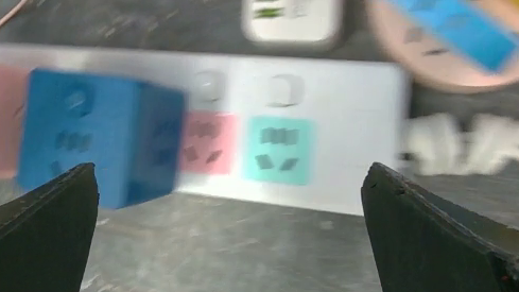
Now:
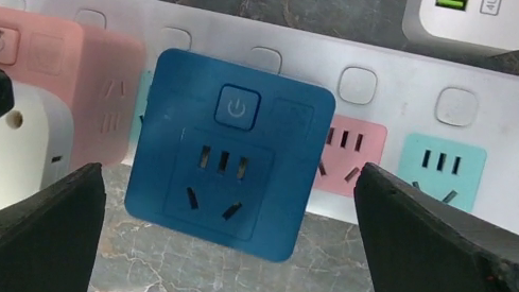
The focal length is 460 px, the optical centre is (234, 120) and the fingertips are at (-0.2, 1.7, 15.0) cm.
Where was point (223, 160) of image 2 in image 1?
[72, 139]
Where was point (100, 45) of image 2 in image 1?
[2, 75]
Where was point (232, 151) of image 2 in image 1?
[77, 132]
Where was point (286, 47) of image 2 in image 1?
[154, 64]
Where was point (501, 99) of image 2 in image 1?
[317, 79]
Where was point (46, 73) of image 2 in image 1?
out of view
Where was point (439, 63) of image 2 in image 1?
[265, 58]
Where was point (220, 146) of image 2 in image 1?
[69, 129]
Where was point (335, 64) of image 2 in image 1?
[190, 72]
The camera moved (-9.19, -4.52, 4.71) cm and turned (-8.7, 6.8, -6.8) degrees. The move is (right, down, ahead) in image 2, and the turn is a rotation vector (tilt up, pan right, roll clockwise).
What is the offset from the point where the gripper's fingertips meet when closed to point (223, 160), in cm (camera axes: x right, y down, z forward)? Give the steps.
Same point in image 1: (72, 139)
Lens distortion: small
Without the rotation = (72, 139) rotated by (8.7, -6.8, 6.8) degrees = (9, 44)
Parallax in x = 9 - 223 = -214 px
Pixels from centre = 9 - 234 = -225 px
Depth = (focal length × move right - pixels from centre × move ahead) / parallax = (460 × (-9.19) - (-225) × 4.71) / (-214) = (-4227.4 - (-1059.75)) / (-214) = -3167.65 / (-214) = 14.8 cm
Right of the camera = (x - centre x) × depth / focal length = (223 - 234) × 14.8 / 460 = -0.4 cm
Down from the camera = (y - centre y) × depth / focal length = (160 - 120) × 14.8 / 460 = 1.3 cm
Offset = (right, down, depth) - fingertips = (-0.4, 1.3, 14.8) - (-0.2, 1.7, 15.0) = (-0.2, -0.4, -0.2) cm
Is that point where the fingertips would close? yes
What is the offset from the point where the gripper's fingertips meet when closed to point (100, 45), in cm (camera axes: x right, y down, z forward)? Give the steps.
Same point in image 1: (2, 75)
Lens distortion: small
Without the rotation = (2, 75) rotated by (8.7, -6.8, 6.8) degrees = (-68, -37)
Parallax in x = -68 - 100 = -168 px
Pixels from centre = -68 - 234 = -302 px
Depth = (focal length × move right - pixels from centre × move ahead) / parallax = (460 × (-9.19) - (-302) × 4.71) / (-168) = (-4227.4 - (-1422.42)) / (-168) = -2804.98 / (-168) = 16.7 cm
Right of the camera = (x - centre x) × depth / focal length = (100 - 234) × 16.7 / 460 = -4.9 cm
Down from the camera = (y - centre y) × depth / focal length = (45 - 120) × 16.7 / 460 = -2.7 cm
Offset = (right, down, depth) - fingertips = (-4.9, -2.7, 16.7) - (-0.2, 1.7, 15.0) = (-4.7, -4.4, 1.7) cm
Is that point where the fingertips would close? no
